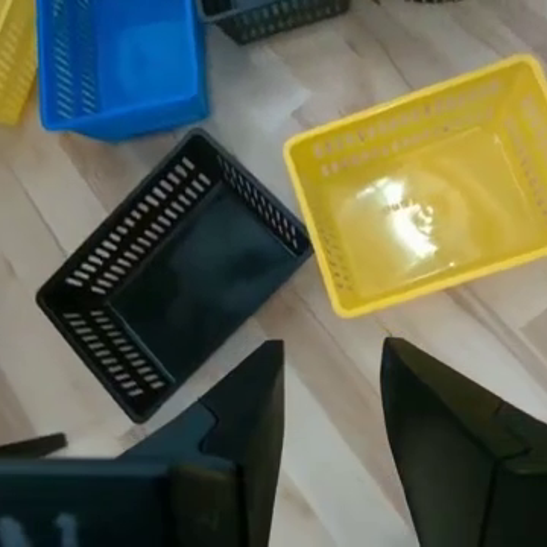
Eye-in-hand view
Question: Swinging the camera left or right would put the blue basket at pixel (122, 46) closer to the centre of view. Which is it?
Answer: left

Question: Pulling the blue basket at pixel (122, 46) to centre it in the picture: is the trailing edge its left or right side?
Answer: left

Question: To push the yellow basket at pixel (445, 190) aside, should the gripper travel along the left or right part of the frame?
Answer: right

